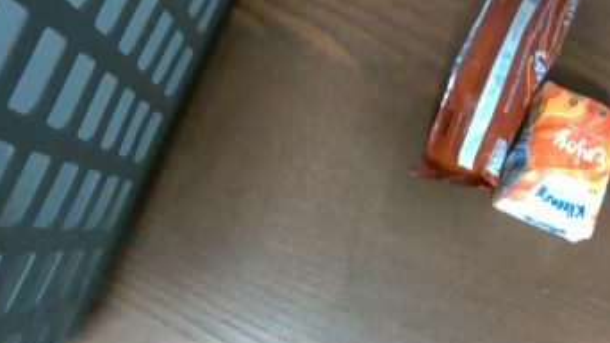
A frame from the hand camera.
How far back from the spot at (27, 340) is the spot at (375, 224) along the optical axis? Report lengths in centimetres. A rough figure will do. Leave out the unit.
7
How far away does the spot at (430, 199) sit from the point where this was shot? Report lengths in centimetres. A rough figure will do. Leave out the unit.
33
am i right that the spot at (16, 133) is further from camera than the spot at (591, 231)
True or false?
False.
What depth would a depth sensor at the camera report for the spot at (24, 24)? Report lengths in centimetres. A rough figure will do. Leave out the unit.
17
Quick one: depth of the spot at (393, 122)? Report lengths in centimetres. A rough figure will do. Leave out the unit.
34
What's the distance between the spot at (375, 224) and the spot at (27, 340)? Report lengths in centimetres. A rough figure will do. Leave out the unit.
18
